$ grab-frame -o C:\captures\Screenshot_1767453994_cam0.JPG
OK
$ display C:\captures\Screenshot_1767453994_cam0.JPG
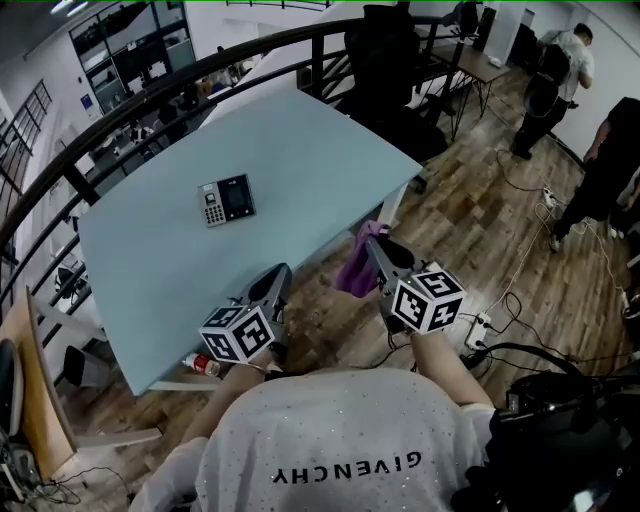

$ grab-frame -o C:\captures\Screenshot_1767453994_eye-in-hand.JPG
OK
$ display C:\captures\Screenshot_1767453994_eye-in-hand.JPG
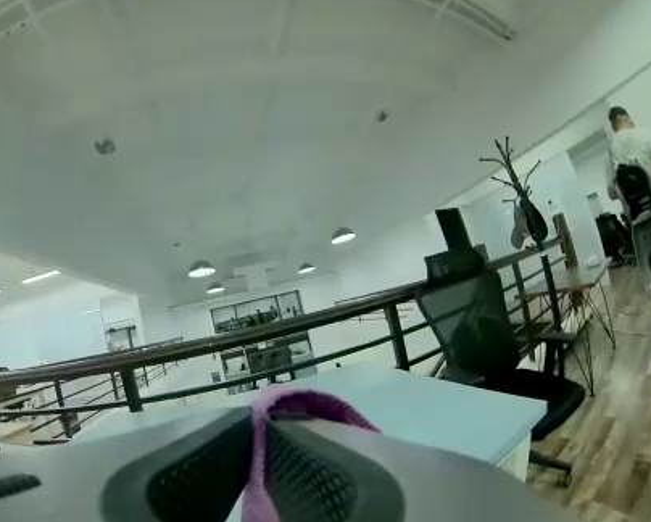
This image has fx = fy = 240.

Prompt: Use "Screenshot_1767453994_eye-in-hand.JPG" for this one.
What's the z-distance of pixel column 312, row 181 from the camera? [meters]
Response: The camera is 4.61 m from pixel column 312, row 181.

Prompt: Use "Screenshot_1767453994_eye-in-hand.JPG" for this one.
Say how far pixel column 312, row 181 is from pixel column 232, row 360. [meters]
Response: Close to 5.95 m.

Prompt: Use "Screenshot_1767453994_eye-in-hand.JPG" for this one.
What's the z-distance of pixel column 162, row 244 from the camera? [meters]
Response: Around 4.41 m.

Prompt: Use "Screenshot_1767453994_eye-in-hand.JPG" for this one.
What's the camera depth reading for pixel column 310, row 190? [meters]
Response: That's 4.87 m.

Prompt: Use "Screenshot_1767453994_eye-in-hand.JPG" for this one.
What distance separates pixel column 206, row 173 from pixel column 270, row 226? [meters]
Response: About 2.35 m apart.

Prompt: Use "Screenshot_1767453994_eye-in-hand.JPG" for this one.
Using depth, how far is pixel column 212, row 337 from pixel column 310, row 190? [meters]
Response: About 4.28 m.

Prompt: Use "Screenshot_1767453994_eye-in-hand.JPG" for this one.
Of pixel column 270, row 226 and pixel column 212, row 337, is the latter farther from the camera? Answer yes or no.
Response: no

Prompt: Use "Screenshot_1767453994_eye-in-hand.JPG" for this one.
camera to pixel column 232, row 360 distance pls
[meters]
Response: Estimated at 7.02 m.

